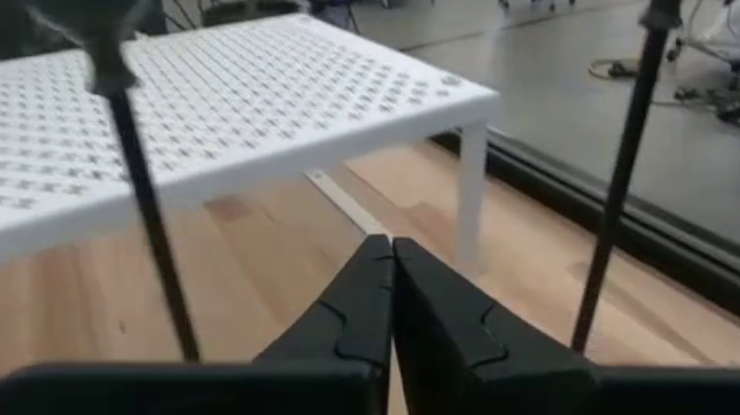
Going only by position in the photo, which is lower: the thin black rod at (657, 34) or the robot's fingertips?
the robot's fingertips

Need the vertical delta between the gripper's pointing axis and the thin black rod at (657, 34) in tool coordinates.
0.040 metres up

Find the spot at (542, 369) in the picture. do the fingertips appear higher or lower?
higher

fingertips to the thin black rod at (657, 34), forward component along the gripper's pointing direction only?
about 0.052 metres

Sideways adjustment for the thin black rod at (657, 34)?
0.076 metres right

